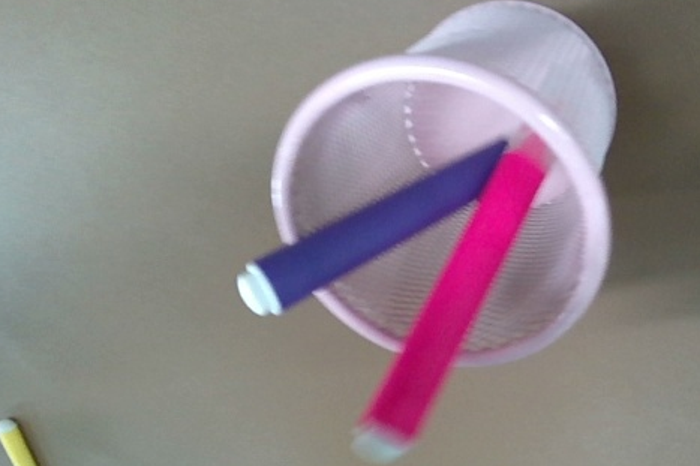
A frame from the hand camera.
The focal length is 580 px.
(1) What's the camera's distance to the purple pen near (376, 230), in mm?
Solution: 142 mm
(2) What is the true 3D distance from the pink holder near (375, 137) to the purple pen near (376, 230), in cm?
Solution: 4 cm
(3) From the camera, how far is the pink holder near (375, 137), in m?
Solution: 0.17 m
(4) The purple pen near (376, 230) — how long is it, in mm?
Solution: 72 mm
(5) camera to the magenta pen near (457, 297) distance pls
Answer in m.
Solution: 0.14 m
